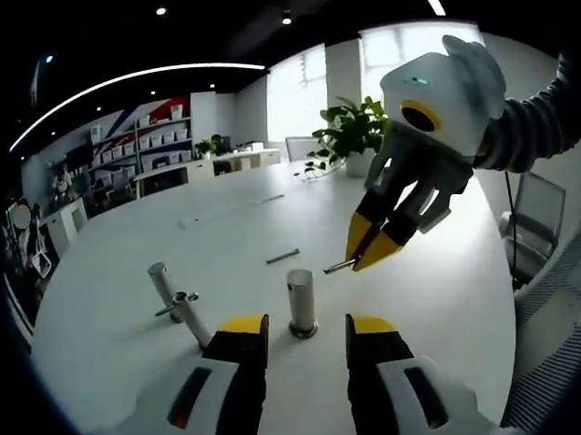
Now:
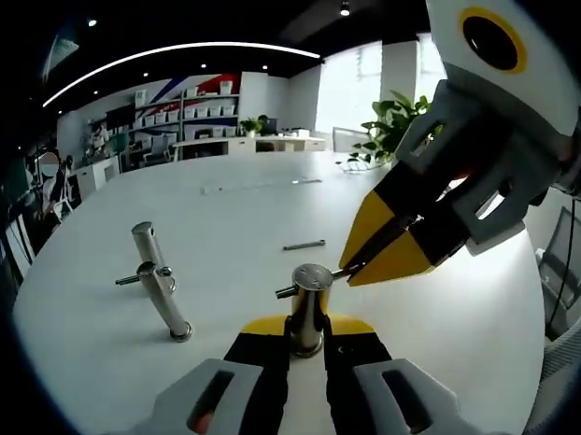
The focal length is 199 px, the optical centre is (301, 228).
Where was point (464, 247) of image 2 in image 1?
[417, 231]
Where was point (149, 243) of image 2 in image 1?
[165, 280]
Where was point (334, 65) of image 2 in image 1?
[280, 74]
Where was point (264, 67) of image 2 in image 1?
[212, 86]
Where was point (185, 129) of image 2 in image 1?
[142, 160]
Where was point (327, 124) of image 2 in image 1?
[278, 133]
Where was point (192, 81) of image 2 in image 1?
[144, 110]
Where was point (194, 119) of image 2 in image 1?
[150, 148]
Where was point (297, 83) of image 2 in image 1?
[244, 97]
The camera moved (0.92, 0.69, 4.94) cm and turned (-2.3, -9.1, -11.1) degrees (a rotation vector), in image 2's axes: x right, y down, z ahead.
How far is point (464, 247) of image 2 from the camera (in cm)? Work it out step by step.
Match in image 1: (417, 231)
Lens distortion: too large to triangulate
Depth by eye: about 24.6 cm
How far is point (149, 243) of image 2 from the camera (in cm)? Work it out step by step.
Match in image 1: (165, 280)
Lens distortion: too large to triangulate
Depth by eye: about 12.0 cm
